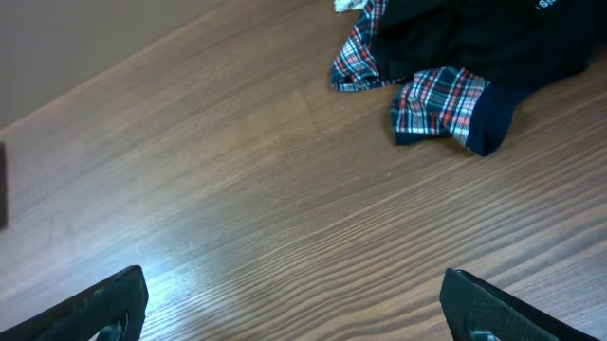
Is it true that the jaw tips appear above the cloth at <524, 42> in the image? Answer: No.
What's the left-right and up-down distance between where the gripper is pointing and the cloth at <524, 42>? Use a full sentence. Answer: The horizontal and vertical correction to target the cloth at <524, 42> is 262 mm right and 59 mm up.
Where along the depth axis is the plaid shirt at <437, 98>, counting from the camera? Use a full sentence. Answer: Along the camera's viewing axis, the plaid shirt is 373 mm out.
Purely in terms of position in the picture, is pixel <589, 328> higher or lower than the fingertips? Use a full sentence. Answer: In the picture, pixel <589, 328> appears lower than the fingertips.
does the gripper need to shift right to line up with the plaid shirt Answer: Yes
